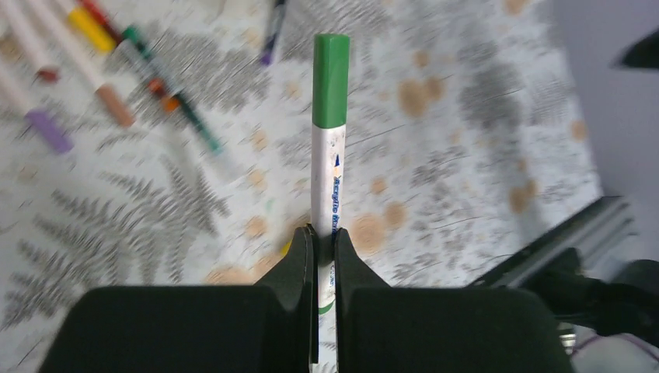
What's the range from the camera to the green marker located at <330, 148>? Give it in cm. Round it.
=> 12 cm.
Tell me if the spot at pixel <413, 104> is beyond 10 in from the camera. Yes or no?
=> Yes.
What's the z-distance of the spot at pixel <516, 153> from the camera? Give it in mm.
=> 479 mm.
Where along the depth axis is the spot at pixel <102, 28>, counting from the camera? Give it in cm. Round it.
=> 25 cm.
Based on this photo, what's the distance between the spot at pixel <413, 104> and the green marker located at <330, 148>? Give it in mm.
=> 300 mm.
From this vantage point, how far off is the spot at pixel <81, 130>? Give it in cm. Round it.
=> 24 cm.
